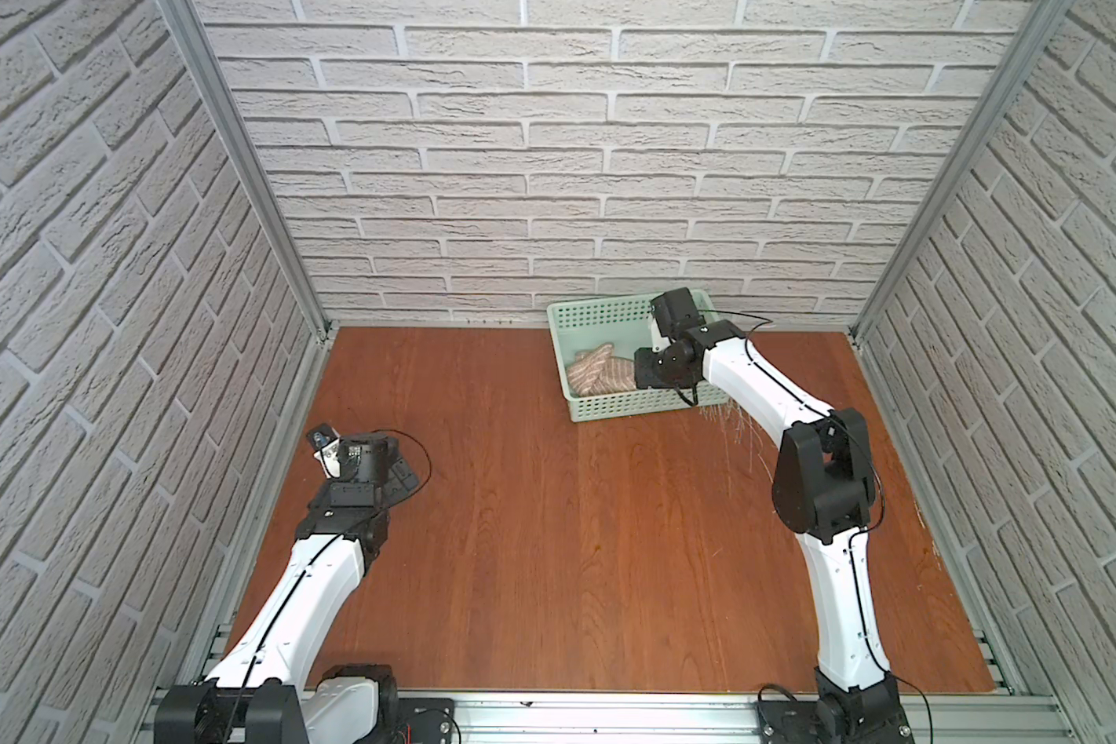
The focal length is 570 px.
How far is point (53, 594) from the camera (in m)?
0.62
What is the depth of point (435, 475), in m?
1.00
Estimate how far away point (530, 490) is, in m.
0.99
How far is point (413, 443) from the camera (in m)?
0.75
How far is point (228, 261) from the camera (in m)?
0.94
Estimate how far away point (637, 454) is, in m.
1.04
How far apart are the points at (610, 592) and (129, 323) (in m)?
0.75
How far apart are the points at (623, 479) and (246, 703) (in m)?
0.68
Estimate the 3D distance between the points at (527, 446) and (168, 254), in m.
0.62
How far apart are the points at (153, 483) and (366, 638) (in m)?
0.36
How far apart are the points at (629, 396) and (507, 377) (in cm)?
26.1
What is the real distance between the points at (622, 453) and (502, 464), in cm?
21.8
